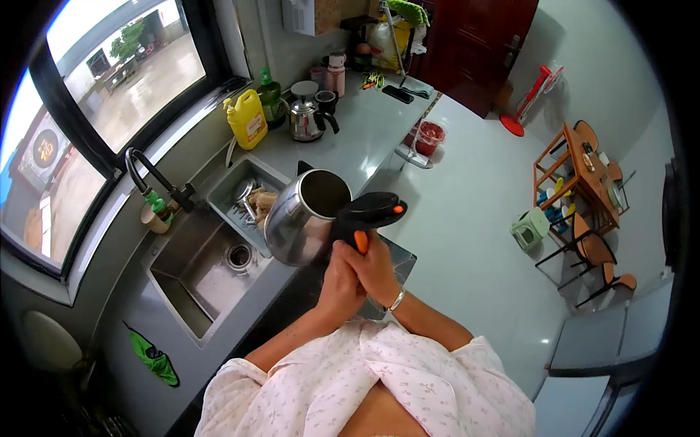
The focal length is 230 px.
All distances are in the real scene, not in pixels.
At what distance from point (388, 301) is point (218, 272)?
767mm

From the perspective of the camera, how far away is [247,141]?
80.3 cm

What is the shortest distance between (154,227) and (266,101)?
687mm

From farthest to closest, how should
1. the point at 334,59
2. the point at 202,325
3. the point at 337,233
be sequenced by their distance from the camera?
the point at 334,59 > the point at 202,325 > the point at 337,233

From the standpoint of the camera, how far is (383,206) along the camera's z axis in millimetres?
284

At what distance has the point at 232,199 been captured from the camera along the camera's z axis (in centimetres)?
84.7

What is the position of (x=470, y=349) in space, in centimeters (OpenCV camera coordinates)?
(21.6, 22.3, 27.8)

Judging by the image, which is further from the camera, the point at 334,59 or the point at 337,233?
the point at 334,59

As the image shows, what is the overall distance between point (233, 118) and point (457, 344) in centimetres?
90.0

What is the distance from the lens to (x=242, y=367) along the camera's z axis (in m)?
0.27

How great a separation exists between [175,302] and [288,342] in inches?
27.52

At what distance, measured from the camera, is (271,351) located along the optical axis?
311 millimetres

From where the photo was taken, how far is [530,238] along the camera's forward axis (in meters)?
1.44

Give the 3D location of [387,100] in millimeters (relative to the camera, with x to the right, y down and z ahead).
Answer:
(303, -734, 1280)

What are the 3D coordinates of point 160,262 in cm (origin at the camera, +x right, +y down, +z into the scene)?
(-70.7, 18.5, 66.0)

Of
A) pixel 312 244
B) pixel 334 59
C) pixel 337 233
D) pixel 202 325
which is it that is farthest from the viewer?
pixel 334 59

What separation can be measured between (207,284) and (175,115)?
0.72 metres

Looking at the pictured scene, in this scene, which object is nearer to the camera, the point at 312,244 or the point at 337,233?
the point at 337,233

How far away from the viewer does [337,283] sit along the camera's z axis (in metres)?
0.34

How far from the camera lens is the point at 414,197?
5.653 feet

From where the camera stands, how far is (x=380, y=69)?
1082mm

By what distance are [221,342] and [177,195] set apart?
0.52 metres
